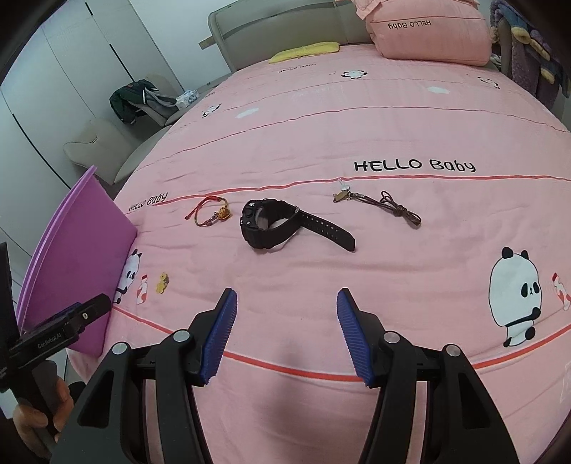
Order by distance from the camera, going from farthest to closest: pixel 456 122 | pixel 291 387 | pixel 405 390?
pixel 456 122
pixel 291 387
pixel 405 390

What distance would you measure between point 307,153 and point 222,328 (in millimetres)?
330

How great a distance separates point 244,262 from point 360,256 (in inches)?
5.32

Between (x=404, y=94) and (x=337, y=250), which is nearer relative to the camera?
(x=337, y=250)

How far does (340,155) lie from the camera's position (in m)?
0.323

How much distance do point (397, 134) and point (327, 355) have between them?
36.1 cm

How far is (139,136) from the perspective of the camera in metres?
1.308

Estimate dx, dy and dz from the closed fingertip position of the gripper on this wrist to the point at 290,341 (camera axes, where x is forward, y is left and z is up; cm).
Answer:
(5.7, -0.2, -5.3)

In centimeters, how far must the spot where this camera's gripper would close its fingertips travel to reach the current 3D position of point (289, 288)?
9.1

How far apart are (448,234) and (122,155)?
5.392 ft

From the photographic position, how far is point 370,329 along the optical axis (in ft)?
0.274

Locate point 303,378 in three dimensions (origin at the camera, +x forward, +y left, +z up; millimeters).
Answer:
(161, -14, -115)

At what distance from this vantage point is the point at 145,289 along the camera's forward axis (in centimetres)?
29.5

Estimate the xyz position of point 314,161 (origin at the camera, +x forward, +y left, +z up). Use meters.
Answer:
(0.334, -0.044, 0.131)

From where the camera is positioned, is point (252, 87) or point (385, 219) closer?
point (385, 219)

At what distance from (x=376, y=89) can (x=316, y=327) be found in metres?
0.597

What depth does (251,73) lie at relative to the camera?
1059mm

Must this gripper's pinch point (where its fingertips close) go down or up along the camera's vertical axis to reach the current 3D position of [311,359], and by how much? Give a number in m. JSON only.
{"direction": "down", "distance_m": 0.064}

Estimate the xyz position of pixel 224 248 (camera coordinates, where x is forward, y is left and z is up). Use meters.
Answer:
(0.286, 0.084, -0.007)

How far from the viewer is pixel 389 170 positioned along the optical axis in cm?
27.3

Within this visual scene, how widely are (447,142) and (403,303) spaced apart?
29.9cm

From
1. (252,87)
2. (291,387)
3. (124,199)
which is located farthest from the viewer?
(252,87)

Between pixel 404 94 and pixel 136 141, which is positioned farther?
pixel 136 141

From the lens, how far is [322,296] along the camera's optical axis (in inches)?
7.96

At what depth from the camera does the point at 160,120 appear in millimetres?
1247

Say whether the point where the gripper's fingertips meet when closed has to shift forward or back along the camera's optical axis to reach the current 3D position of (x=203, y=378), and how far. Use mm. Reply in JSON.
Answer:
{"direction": "back", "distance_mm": 69}

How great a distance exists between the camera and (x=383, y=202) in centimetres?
24.2
